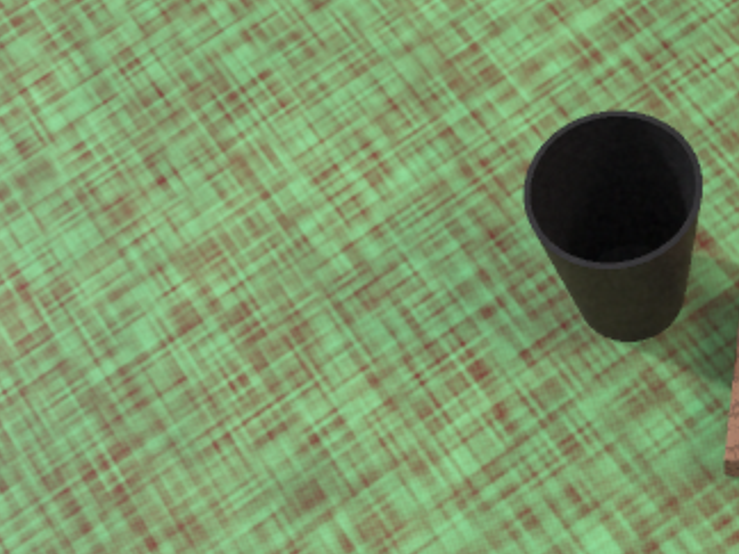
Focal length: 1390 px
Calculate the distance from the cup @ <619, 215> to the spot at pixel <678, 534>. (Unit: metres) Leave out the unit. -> 0.165
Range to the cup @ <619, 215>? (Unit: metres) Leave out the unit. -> 0.704
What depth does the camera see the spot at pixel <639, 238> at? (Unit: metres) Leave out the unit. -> 0.718
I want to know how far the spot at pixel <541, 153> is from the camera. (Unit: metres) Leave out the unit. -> 0.642
